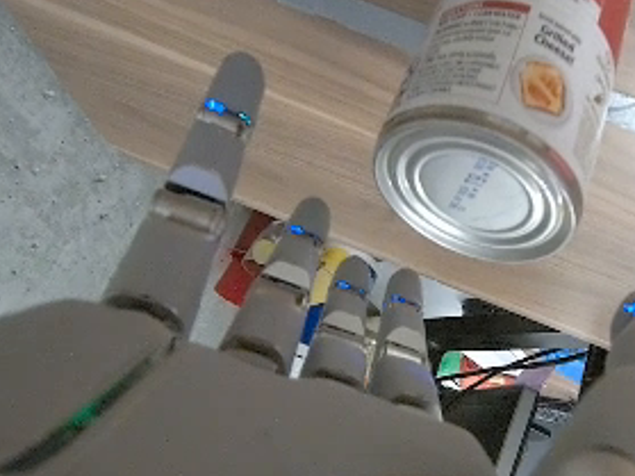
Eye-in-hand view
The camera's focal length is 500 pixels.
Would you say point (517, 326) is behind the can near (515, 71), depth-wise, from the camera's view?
Yes.

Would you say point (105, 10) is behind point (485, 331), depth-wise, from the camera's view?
No.

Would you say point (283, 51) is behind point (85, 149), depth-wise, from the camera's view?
No.

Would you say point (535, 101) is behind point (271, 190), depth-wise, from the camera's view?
No.

